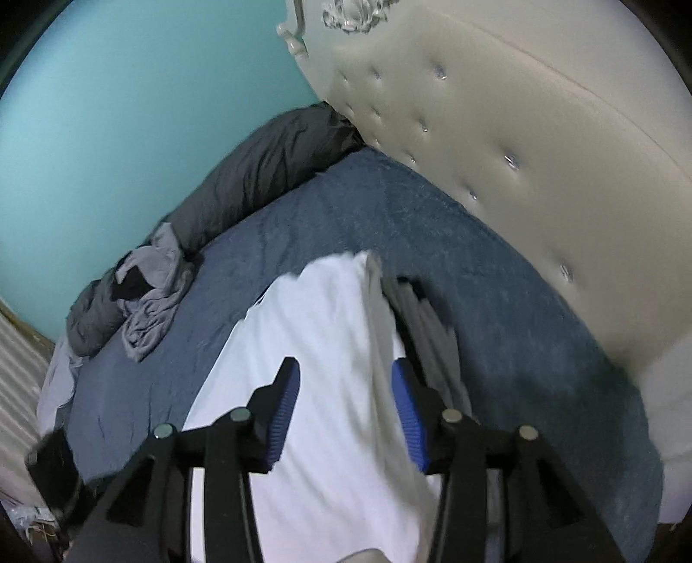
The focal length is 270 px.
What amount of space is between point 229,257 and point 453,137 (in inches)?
28.54

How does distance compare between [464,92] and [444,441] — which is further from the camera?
[464,92]

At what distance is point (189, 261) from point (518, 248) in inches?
40.07

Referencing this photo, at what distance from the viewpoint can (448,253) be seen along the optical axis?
1.189 feet

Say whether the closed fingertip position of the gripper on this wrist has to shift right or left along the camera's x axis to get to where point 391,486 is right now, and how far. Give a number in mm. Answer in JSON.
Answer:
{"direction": "right", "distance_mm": 24}

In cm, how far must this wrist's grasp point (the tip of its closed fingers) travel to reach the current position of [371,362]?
4.7

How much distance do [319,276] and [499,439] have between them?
21.7 cm

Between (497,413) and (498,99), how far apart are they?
322 millimetres

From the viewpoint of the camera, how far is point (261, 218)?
2.814ft

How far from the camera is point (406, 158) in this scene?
21.15 inches

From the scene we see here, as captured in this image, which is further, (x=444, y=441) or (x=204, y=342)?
(x=204, y=342)

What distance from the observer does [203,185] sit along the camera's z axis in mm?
922

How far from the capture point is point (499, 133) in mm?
221

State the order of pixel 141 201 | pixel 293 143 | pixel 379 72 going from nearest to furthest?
1. pixel 379 72
2. pixel 293 143
3. pixel 141 201

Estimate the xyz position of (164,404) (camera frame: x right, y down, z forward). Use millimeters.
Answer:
(-458, 275, 518)

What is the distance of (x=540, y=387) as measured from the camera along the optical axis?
20.3cm

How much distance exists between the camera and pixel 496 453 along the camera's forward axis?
6.4 centimetres

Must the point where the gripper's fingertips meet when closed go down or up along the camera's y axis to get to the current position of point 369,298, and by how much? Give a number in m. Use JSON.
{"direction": "up", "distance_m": 0.034}

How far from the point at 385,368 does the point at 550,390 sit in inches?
7.28

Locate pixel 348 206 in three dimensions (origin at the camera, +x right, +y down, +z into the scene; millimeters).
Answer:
(8, -211, 609)

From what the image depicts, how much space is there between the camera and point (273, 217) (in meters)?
0.828

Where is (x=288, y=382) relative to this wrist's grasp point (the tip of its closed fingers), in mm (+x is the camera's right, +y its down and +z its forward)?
(-26, 2, -18)

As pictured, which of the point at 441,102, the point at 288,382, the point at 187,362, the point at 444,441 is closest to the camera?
the point at 444,441

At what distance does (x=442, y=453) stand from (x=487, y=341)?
23.5 centimetres

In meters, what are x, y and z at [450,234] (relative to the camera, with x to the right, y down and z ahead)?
(0.161, -0.093, 0.382)

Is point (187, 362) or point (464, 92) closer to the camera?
point (464, 92)

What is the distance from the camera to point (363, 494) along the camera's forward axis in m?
0.118
